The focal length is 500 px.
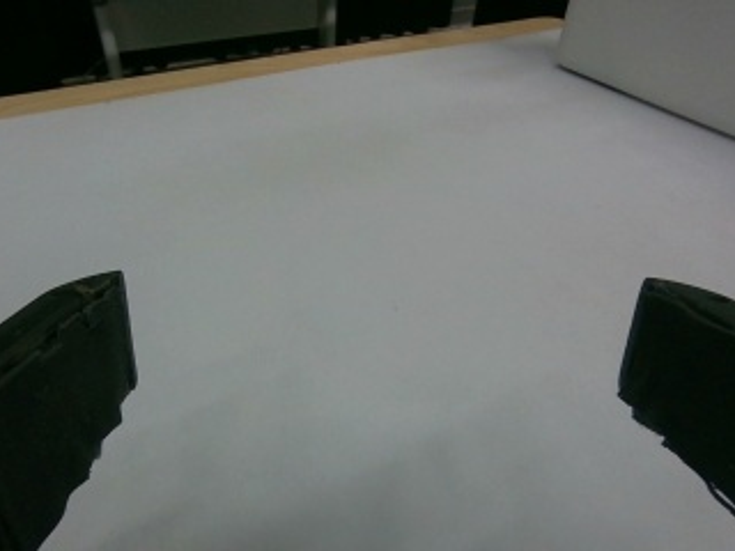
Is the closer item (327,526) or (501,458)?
(327,526)

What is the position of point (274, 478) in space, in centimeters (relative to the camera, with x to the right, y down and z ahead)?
(-2.9, 6.4, 15.4)

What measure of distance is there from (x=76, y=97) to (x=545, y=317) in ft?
1.305

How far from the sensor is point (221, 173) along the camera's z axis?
0.287 meters

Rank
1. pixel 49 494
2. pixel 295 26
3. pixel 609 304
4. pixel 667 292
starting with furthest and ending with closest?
pixel 295 26 > pixel 609 304 > pixel 667 292 > pixel 49 494

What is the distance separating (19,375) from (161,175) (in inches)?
9.57

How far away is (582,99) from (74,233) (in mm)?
384

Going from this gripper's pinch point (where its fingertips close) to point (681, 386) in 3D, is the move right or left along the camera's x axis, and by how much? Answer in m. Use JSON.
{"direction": "right", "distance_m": 0.048}

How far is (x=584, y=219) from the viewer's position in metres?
0.281

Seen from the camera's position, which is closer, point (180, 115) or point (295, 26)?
point (180, 115)

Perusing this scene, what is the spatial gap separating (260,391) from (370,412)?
0.131ft

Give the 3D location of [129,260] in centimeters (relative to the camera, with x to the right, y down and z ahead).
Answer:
(-11.0, -0.7, 22.2)

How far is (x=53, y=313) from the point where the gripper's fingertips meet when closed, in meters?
0.065

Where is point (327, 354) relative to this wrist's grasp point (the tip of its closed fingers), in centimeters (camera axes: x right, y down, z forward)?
(-1.8, 2.4, 8.0)

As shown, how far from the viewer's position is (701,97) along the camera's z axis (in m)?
0.381

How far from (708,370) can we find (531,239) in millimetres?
189

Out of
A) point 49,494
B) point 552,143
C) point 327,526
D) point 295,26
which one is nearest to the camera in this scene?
point 49,494

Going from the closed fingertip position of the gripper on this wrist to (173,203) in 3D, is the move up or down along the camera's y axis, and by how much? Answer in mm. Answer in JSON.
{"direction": "up", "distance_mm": 46}

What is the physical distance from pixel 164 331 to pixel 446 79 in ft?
1.109

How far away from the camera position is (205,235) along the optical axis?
24.1 cm

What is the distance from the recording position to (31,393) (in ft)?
0.198

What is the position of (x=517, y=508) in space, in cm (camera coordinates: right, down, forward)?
(4.5, 7.1, 15.4)

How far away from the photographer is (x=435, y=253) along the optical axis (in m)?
0.247

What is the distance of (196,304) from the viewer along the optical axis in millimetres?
206

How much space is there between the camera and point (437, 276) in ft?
0.768

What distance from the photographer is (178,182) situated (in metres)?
0.274

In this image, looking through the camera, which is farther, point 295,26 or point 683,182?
point 295,26
